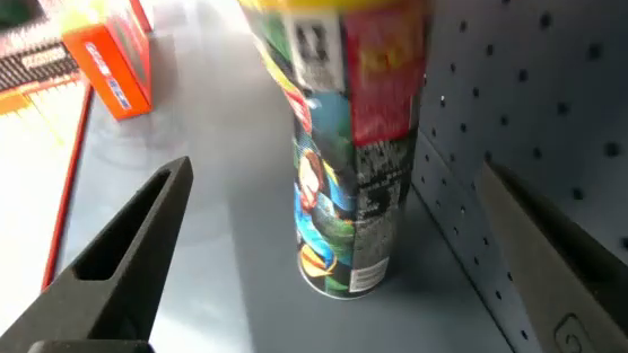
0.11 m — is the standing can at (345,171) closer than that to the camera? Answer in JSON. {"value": false}
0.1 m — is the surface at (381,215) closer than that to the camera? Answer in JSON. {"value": false}
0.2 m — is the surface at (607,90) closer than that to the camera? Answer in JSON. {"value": true}
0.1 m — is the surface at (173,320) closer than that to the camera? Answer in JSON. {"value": false}
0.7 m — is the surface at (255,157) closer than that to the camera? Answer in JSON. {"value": true}
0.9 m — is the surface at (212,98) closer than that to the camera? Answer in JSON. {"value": true}
